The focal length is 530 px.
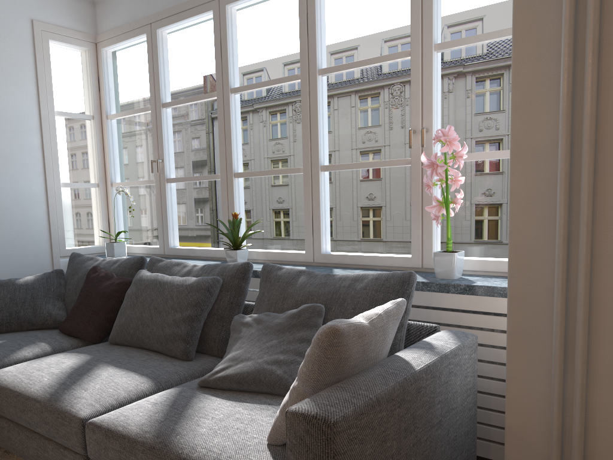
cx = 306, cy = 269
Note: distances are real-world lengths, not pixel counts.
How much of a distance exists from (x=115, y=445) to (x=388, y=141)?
6004 cm

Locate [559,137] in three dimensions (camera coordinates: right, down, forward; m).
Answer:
(0.66, -0.34, 1.38)

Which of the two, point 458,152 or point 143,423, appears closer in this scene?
point 143,423

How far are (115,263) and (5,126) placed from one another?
1.35 metres

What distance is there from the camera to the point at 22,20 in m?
3.72

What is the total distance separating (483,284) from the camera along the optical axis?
2232 mm

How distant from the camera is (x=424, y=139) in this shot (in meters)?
2.57

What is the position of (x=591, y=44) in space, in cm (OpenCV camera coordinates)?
(70, -56, 131)

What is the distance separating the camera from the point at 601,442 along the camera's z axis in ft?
4.68

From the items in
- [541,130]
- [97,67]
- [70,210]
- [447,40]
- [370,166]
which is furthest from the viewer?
[447,40]

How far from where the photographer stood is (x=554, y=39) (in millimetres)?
1387

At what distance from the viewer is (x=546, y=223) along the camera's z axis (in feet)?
4.76

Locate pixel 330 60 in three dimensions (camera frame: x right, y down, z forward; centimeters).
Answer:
(277, -2392, 6044)

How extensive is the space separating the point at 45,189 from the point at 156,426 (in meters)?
2.77

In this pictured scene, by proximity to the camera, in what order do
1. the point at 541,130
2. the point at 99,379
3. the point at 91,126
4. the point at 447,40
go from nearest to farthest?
the point at 541,130
the point at 99,379
the point at 91,126
the point at 447,40

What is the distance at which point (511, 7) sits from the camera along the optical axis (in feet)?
165

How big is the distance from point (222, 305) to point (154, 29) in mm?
2248

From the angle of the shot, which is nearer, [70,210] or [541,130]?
[541,130]

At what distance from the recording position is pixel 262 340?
7.23 ft

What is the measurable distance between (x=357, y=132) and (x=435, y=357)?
6122 centimetres

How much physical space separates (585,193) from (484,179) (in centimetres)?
5664

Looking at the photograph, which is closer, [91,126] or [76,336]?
[76,336]

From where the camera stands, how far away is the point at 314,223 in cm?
309
